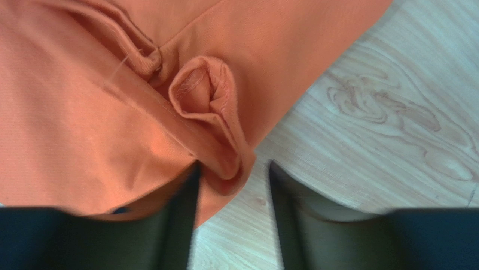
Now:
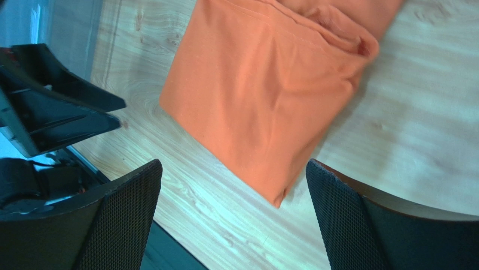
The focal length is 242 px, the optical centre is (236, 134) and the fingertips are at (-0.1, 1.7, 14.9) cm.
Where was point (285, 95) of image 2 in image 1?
[149, 166]
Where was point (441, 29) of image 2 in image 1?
[345, 118]
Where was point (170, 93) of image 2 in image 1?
out of view
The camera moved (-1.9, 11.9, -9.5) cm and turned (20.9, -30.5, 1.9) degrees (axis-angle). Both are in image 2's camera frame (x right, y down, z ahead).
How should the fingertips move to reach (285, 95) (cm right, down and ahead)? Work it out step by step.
In image 1: (149, 166)
Lens distortion: small
Corrected for the turn = (149, 166) rotated by (-20.9, 30.5, -1.9) degrees = (284, 264)
Parallax in y = 264 - 95 = 169 px
Pixels from centre = 264 - 134 = 130 px
Depth = (focal length * move down - pixels from centre * move ahead) / parallax = (242 * 11.9 - 130 * (-9.5)) / 169 = (2879.8 - (-1235)) / 169 = 4114.8 / 169 = 24.3 cm
Right of the camera = (x - centre x) * depth / focal length = (285 - 236) * 24.3 / 242 = 4.9 cm
Down from the camera = (y - centre y) * depth / focal length = (95 - 134) * 24.3 / 242 = -3.9 cm
From the fingertips = (right, down, depth) - fingertips = (4.9, -3.9, 24.3) - (-0.1, 1.7, 14.9) = (5.0, -5.6, 9.4) cm
Between the fingers? no
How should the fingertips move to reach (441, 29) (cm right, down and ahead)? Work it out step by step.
In image 1: (345, 118)
Lens distortion: small
Corrected for the turn = (345, 118) rotated by (-20.9, 30.5, -1.9) degrees = (596, 220)
Parallax in y = 220 - 29 = 191 px
Pixels from centre = 220 - 134 = 86 px
Depth = (focal length * move down - pixels from centre * move ahead) / parallax = (242 * 11.9 - 86 * (-9.5)) / 191 = (2879.8 - (-817)) / 191 = 3696.8 / 191 = 19.4 cm
Right of the camera ~ 16.6 cm
Down from the camera ~ -8.5 cm
From the fingertips = (right, down, depth) - fingertips = (16.6, -8.5, 19.4) - (-0.1, 1.7, 14.9) = (16.7, -10.2, 4.5) cm
Between the fingers? no
